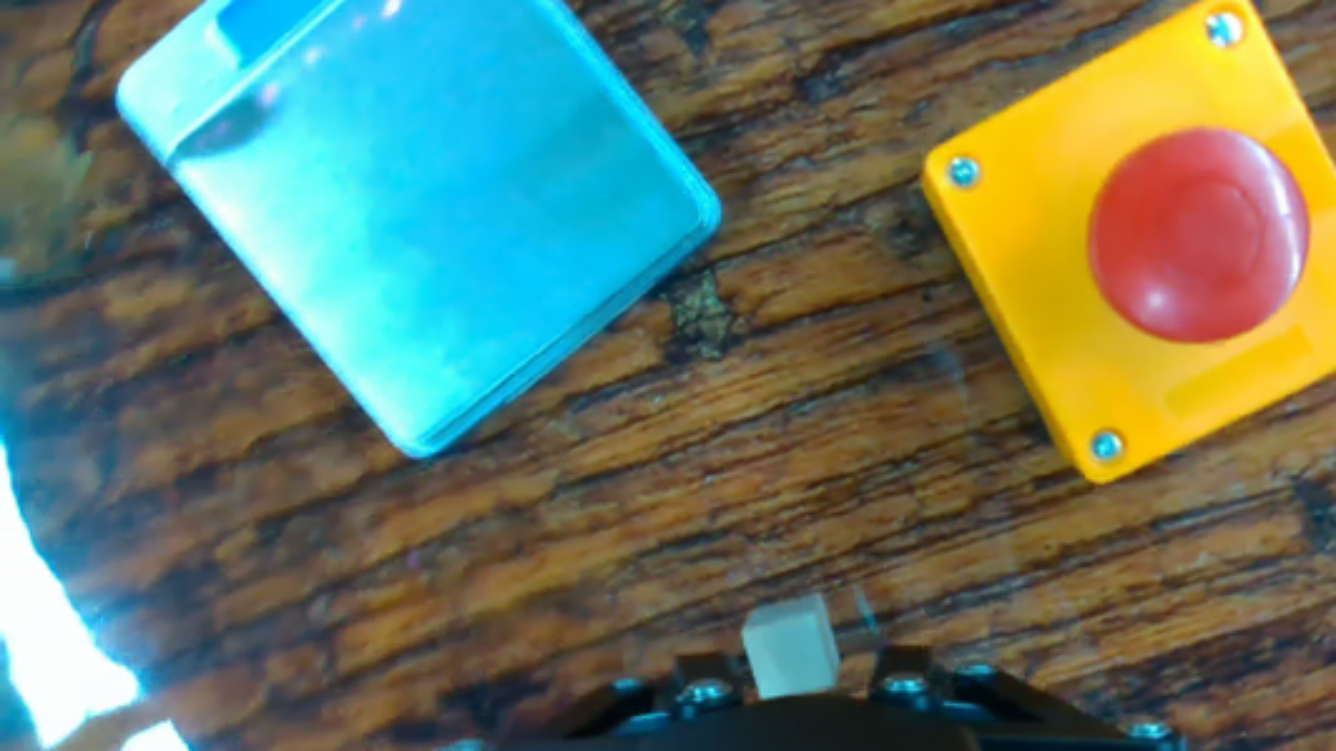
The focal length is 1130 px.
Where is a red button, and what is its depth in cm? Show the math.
Location: (1201, 227)
Opposite edges: (1091, 234), (1307, 234)
Span in the image = 1307 − 1091 = 216 px
Physical span ≈ 4.0 cm
Distance from the camera = focal length × physical span / span in the image = 1130 × 4.0 / 216 = 20.9 cm
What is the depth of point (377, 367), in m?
0.299
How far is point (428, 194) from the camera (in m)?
0.292
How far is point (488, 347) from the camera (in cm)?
29.9
